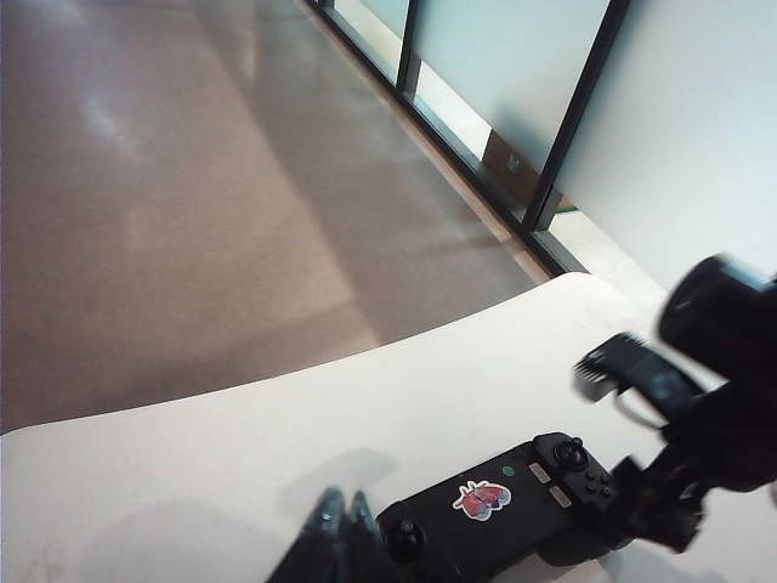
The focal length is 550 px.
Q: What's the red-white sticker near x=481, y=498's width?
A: approximately 3.7 centimeters
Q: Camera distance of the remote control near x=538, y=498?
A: approximately 46.3 centimeters
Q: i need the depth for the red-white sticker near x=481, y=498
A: approximately 45.6 centimeters
